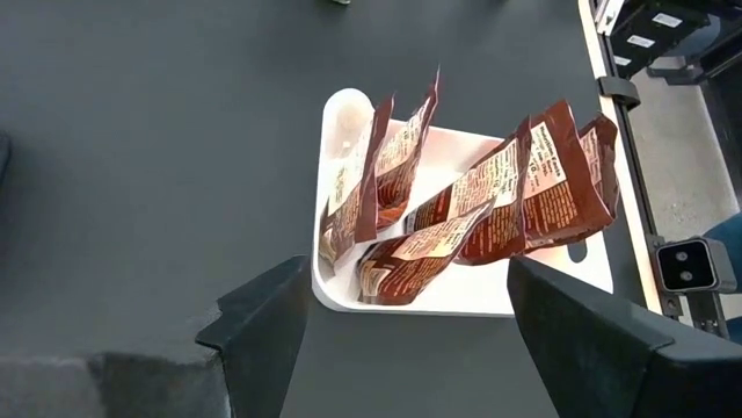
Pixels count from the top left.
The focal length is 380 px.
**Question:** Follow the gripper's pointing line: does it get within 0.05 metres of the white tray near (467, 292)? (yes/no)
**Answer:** No

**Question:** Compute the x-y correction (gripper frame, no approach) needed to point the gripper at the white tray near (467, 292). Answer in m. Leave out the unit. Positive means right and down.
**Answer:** (0.065, 0.108)

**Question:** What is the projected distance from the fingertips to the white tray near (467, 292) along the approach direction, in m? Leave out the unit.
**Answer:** 0.166

